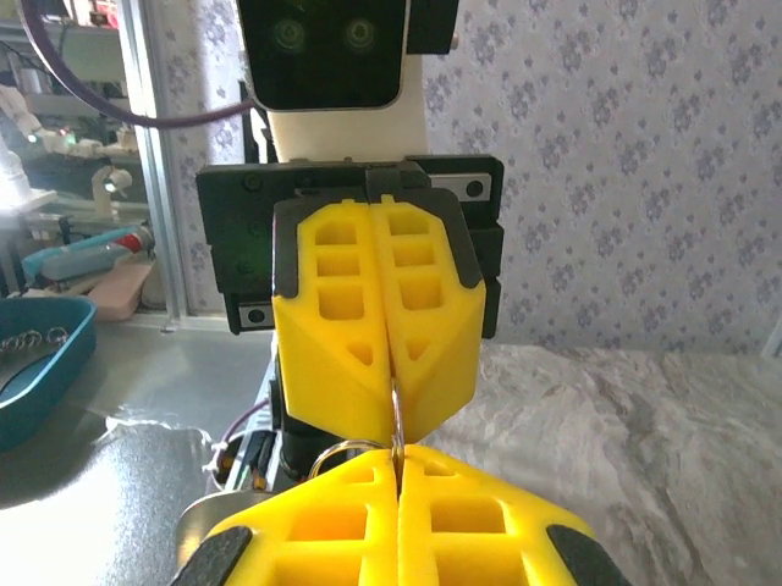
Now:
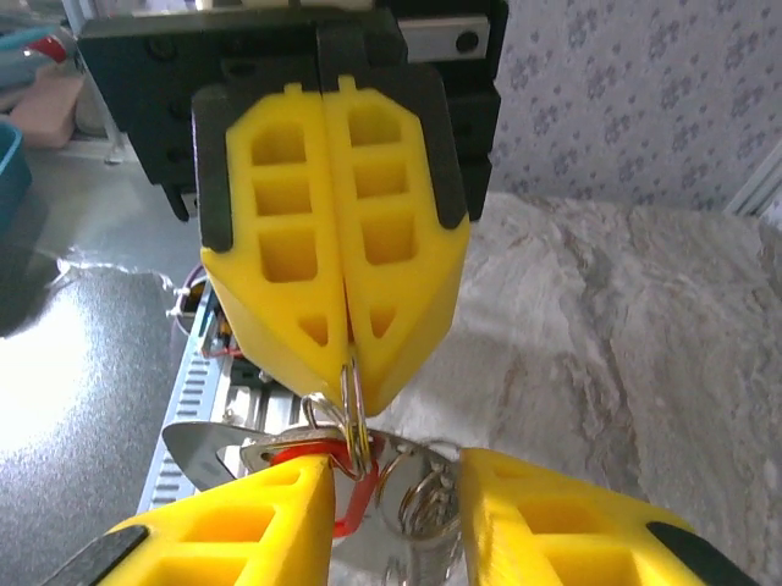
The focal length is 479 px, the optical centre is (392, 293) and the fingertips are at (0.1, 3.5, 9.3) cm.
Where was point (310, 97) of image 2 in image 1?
[361, 205]
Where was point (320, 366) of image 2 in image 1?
[366, 380]
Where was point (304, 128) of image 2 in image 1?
[356, 223]
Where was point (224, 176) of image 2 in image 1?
[294, 251]
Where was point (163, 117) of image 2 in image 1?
[242, 234]
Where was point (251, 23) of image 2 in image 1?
[318, 166]
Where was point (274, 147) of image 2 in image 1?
[332, 235]
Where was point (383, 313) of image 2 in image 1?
[417, 343]
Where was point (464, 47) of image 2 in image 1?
[473, 192]
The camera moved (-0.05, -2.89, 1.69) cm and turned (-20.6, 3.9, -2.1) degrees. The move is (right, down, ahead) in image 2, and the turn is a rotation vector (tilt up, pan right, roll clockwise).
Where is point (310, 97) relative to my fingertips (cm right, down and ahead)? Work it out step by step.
Match in image 1: (361, 205)
Lens distortion: small
Corrected for the turn = (361, 205) rotated by (20.6, -3.9, 2.1) degrees = (328, 2)
Parallax in y = 2 - 97 = -95 px
Pixels from centre = 2 - 293 = -291 px
Depth = (focal length * move down - pixels from centre * move ahead) / parallax = (479 * (-2.89) - (-291) * 1.69) / (-95) = (-1384.31 - (-491.79)) / (-95) = -892.52 / (-95) = 9.4 cm
Right of the camera = (x - centre x) * depth / focal length = (310 - 392) * 9.4 / 479 = -1.6 cm
Down from the camera = (y - centre y) * depth / focal length = (97 - 293) * 9.4 / 479 = -3.8 cm
Offset = (right, down, depth) - fingertips = (-1.6, -3.8, 9.4) - (0.1, 3.5, 9.3) = (-1.7, -7.3, 0.1) cm
Between the fingers? no
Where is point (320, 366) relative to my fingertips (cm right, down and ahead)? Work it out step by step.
Match in image 1: (366, 380)
Lens distortion: small
Corrected for the turn = (366, 380) rotated by (20.6, -3.9, 2.1) degrees = (333, 204)
Parallax in y = 204 - 366 = -162 px
Pixels from centre = 204 - 293 = -89 px
Depth = (focal length * move down - pixels from centre * move ahead) / parallax = (479 * (-2.89) - (-89) * 1.69) / (-162) = (-1384.31 - (-150.41)) / (-162) = -1233.9 / (-162) = 7.6 cm
Right of the camera = (x - centre x) * depth / focal length = (320 - 392) * 7.6 / 479 = -1.1 cm
Down from the camera = (y - centre y) * depth / focal length = (366 - 293) * 7.6 / 479 = 1.2 cm
Offset = (right, down, depth) - fingertips = (-1.1, 1.2, 7.6) - (0.1, 3.5, 9.3) = (-1.2, -2.3, -1.7) cm
Between the fingers? no
